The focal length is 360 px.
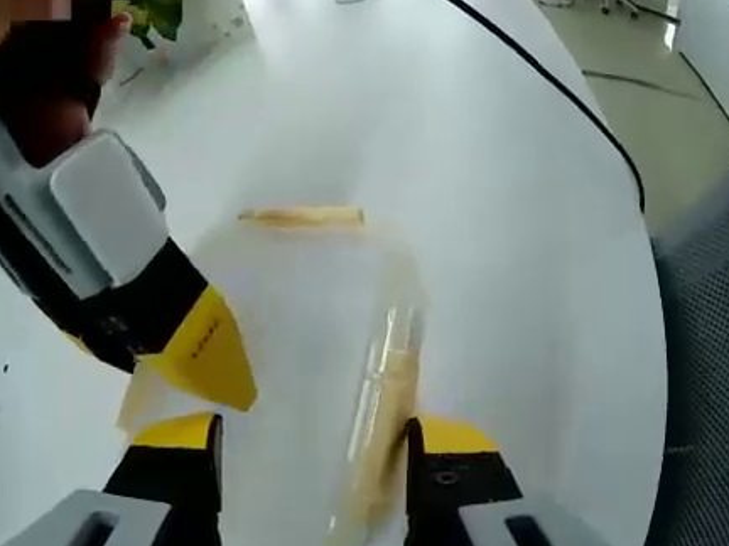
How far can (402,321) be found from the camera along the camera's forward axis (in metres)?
0.205

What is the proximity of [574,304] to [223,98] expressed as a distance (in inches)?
16.35

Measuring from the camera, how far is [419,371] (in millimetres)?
190

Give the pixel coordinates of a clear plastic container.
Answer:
(297, 341)

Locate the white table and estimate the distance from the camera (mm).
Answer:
[458, 157], 255 mm

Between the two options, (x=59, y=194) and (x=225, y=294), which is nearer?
(x=59, y=194)

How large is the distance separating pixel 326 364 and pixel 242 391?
9.5 cm

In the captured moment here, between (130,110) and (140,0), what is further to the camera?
(130,110)

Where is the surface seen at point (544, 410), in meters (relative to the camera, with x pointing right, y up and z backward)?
(0.098, -0.074, -0.165)

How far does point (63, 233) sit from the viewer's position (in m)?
0.055

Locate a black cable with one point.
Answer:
(503,32)

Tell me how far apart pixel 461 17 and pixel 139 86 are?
1.804ft

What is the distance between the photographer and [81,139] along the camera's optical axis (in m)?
0.060

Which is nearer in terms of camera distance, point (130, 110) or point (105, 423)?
point (105, 423)

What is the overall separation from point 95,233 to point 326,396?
0.159 meters

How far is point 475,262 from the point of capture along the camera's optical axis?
0.214 metres

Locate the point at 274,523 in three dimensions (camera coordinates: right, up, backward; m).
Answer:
(-0.045, -0.141, -0.160)

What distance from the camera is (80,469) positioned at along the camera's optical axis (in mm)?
185

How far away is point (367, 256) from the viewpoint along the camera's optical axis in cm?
22.9

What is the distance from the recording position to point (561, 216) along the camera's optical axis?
0.707 feet
